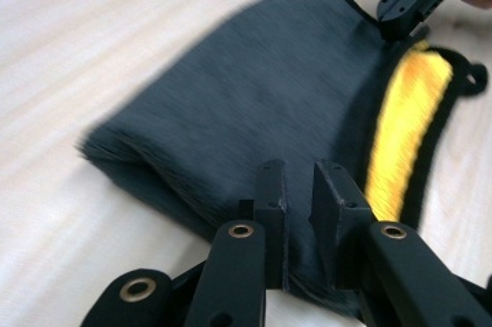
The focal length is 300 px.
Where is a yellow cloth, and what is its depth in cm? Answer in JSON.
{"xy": [422, 74], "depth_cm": 18.8}
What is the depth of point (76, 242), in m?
0.125
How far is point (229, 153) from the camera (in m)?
0.149
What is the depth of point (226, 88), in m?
0.175
